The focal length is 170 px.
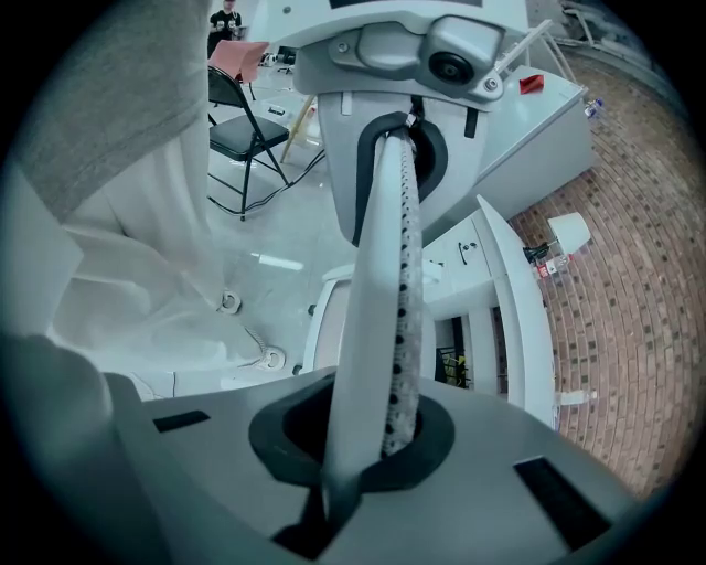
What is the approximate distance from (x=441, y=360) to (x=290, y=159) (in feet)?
6.577

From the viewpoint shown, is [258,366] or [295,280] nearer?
[258,366]

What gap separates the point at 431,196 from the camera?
86 millimetres

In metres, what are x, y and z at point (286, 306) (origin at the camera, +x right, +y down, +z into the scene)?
(-0.364, 0.121, 0.824)

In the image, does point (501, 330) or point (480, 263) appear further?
point (501, 330)

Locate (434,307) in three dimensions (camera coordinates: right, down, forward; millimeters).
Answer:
(443, 139, 893)

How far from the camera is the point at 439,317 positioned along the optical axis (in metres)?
1.142

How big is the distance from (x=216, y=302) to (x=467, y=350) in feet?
5.446

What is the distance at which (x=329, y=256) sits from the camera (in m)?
1.020

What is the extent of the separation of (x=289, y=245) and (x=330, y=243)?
0.260m

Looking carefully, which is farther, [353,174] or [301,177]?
[301,177]

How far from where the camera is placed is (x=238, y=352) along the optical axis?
25.92 inches

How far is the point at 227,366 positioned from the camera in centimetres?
61.5

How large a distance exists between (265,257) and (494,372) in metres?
1.450

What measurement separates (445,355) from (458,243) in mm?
862

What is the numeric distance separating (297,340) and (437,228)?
1195 millimetres

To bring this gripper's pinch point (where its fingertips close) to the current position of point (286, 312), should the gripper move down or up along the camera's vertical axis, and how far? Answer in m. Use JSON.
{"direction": "down", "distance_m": 0.101}

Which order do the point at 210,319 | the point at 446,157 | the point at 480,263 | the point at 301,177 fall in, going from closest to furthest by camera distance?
the point at 446,157 → the point at 480,263 → the point at 210,319 → the point at 301,177

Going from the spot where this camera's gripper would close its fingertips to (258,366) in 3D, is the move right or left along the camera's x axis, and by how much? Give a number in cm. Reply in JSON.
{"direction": "left", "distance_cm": 45.7}

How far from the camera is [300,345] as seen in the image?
0.792m

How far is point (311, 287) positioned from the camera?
91.2 cm

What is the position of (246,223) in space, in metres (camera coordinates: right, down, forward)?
(-0.657, -0.357, 0.862)

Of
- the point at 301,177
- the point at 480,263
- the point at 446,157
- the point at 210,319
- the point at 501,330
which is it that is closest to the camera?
the point at 446,157

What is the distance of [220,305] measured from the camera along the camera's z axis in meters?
0.672

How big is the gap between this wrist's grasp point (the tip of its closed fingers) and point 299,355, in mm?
788

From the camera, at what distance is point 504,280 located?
476mm

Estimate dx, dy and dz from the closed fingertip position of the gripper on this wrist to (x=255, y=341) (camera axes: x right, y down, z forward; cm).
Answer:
(-47.9, 23.0, 60.1)
